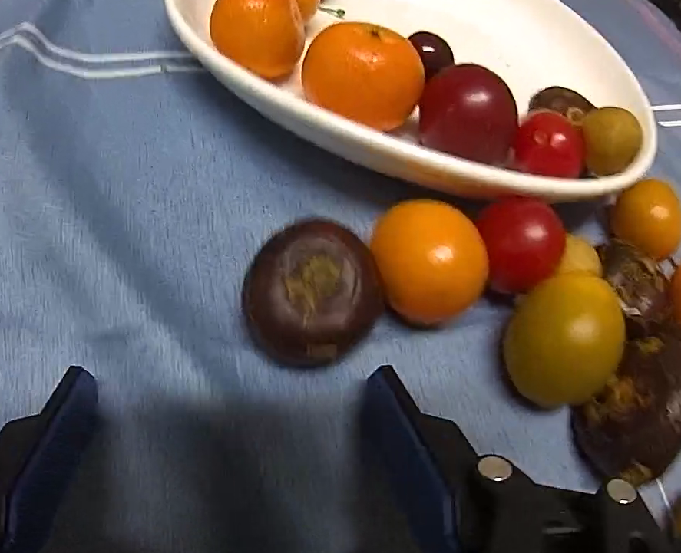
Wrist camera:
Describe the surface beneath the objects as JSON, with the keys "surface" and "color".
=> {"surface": "cloth", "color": "blue"}
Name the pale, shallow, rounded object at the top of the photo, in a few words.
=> A white oval dish
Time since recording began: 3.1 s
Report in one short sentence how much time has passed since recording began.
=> It has been 3.1 s since recording began.
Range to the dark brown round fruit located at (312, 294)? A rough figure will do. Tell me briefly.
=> 115 mm.
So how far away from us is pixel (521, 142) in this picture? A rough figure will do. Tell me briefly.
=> Roughly 160 mm from the viewpoint.
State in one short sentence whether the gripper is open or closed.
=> The gripper is open.
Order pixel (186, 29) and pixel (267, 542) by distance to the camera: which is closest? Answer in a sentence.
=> Pixel (267, 542) is nearer the lens.
